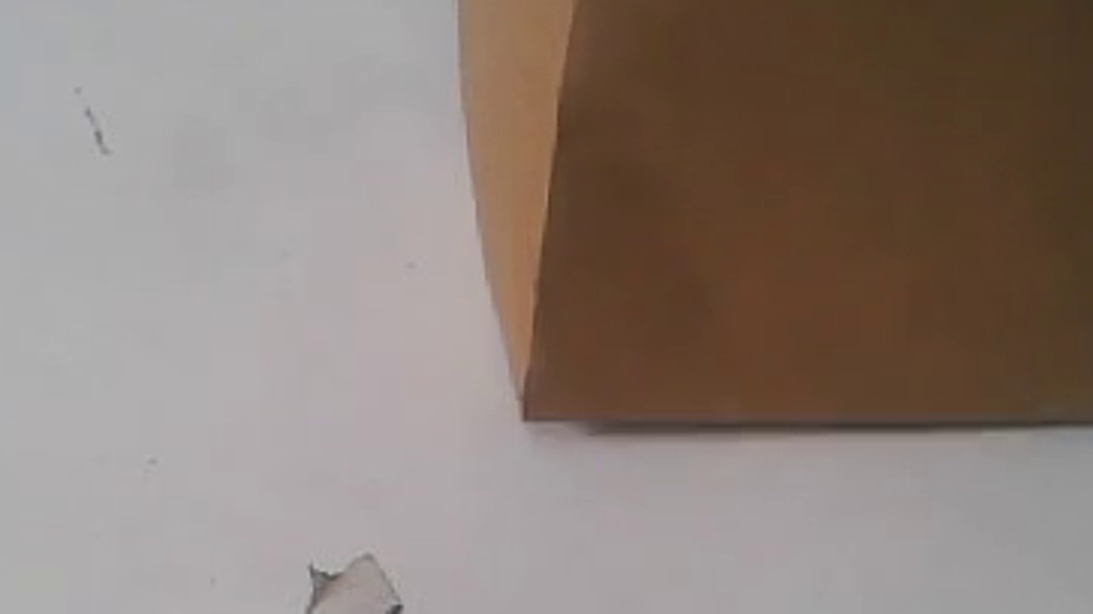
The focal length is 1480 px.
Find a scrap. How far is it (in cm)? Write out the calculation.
Pixel: (353, 594)
Opposite edges: (306, 605), (394, 588)
Size in the image = √((394 − 306)² + (605 − 588)²) = 90 px
Physical size ≈ 2.1 cm
Distance from the camera = focal length × physical size / size in the image = 1480 × 2.1 / 90 = 34.5 cm
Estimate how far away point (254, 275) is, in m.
0.44
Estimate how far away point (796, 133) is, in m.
0.30
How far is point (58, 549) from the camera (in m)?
0.35
